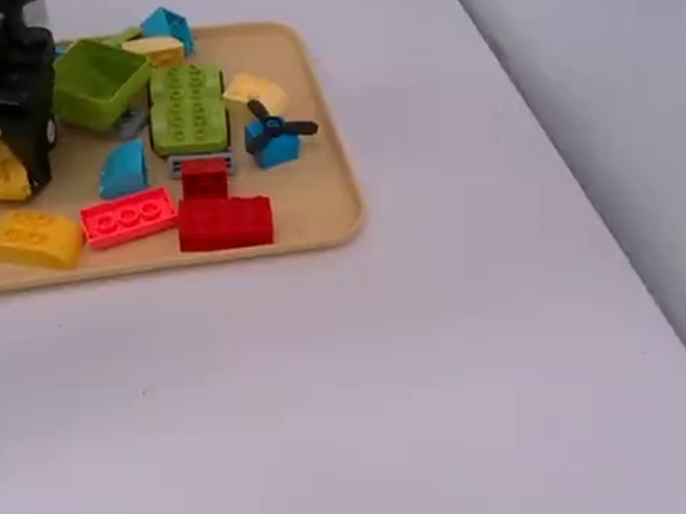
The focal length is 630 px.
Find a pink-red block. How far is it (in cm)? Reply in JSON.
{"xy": [114, 222], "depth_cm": 43.1}
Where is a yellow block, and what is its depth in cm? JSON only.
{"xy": [29, 238], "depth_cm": 41.0}
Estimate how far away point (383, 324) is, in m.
0.41
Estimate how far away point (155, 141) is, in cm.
46.6
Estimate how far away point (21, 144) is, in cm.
40.5
